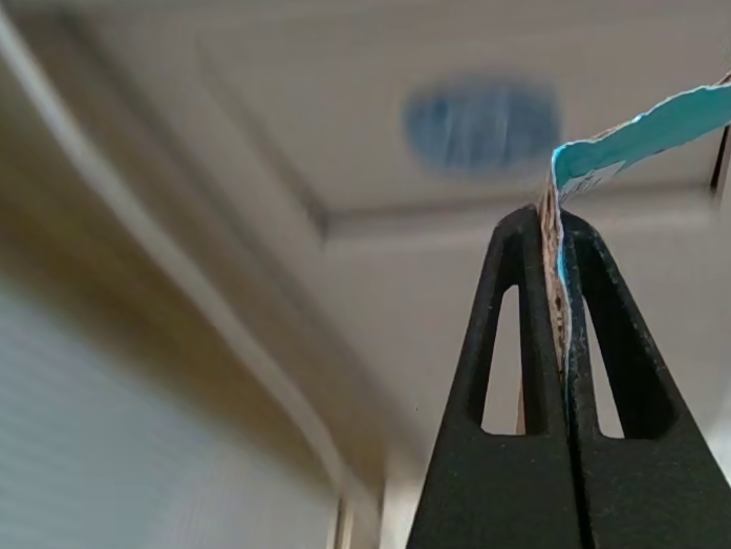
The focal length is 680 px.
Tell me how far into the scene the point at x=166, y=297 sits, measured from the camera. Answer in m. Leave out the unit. 0.529
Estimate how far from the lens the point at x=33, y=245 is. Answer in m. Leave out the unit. 0.443
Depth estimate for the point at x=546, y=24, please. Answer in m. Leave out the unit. 0.340
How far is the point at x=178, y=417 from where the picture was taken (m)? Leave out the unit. 0.585
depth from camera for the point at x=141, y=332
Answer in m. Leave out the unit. 0.535
